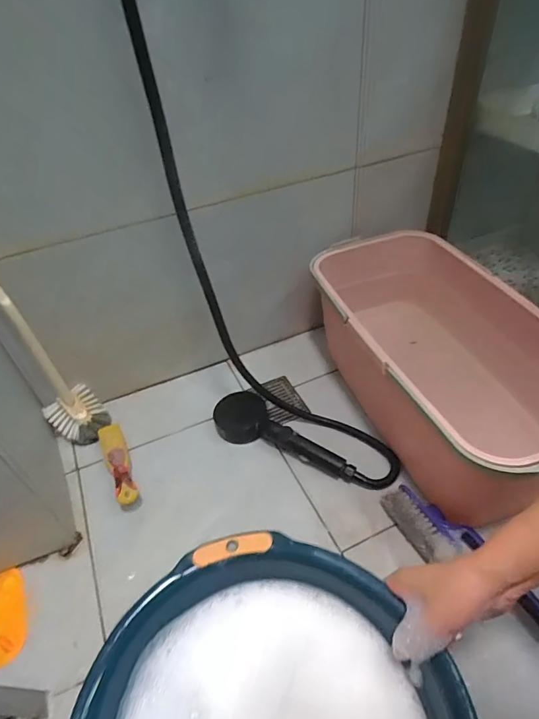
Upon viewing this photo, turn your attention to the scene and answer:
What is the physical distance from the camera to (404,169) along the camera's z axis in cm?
78.4

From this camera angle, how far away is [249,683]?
0.40 meters

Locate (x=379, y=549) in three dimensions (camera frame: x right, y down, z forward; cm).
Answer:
(14.4, 25.3, 55.5)

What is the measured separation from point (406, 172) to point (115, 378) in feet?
2.12

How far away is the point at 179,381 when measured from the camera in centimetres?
82.8

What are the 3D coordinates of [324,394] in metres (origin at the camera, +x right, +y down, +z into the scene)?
(0.099, 0.065, 0.773)

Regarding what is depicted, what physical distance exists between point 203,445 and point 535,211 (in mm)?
825

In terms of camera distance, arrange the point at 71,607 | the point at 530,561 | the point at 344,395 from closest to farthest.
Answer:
the point at 530,561 → the point at 71,607 → the point at 344,395

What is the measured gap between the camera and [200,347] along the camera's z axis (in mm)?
795

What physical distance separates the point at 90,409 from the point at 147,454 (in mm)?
133

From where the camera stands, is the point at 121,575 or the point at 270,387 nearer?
the point at 121,575

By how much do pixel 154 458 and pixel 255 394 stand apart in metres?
0.19

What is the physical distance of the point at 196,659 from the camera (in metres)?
0.41

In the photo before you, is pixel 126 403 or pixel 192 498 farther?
pixel 126 403

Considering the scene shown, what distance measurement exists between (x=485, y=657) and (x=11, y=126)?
0.88m

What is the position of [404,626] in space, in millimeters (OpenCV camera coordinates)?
(120, 240, 373)

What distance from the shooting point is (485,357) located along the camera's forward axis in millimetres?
704

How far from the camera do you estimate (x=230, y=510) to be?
0.63 metres

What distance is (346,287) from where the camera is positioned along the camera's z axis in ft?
2.69

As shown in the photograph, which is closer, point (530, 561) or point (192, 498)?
point (530, 561)

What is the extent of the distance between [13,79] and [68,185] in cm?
13.2

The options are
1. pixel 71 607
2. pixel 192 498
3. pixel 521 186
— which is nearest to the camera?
pixel 71 607

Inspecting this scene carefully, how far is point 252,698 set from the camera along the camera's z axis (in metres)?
0.39
